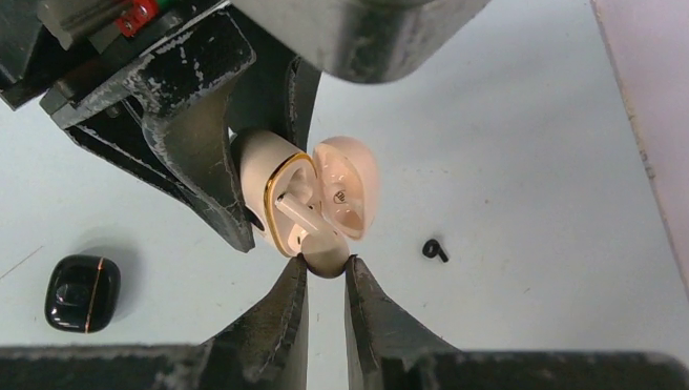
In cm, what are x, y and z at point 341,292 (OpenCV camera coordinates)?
(-0.3, 8.6, 39.5)

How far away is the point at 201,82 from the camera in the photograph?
0.249ft

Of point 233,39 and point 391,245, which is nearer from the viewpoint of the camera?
point 233,39

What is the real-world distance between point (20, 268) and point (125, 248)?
2.70 inches

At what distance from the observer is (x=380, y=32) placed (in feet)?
0.123

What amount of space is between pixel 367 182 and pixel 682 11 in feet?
1.789

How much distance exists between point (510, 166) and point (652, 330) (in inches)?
11.22

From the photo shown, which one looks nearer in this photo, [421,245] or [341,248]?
[341,248]

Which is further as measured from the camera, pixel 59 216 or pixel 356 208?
pixel 59 216

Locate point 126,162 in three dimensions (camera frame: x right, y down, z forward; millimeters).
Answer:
(-75, -11, 153)

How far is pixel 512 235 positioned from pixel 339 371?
0.229 m

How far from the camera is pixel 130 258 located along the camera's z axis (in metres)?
0.331

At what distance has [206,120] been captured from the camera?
0.335ft

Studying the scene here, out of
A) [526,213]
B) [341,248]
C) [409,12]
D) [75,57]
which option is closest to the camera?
[409,12]

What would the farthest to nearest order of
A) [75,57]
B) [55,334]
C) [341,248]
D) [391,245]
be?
[391,245]
[55,334]
[341,248]
[75,57]

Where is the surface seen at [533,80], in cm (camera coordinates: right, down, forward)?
(20.8, -12.6, 51.2)

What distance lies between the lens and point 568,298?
500 mm

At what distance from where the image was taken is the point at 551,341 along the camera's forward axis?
485 millimetres

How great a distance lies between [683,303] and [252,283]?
0.551 metres

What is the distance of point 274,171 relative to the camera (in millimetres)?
137

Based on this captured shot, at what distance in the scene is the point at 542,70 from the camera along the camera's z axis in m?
0.519

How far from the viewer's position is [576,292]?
1.658 feet

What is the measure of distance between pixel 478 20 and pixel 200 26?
47.3cm
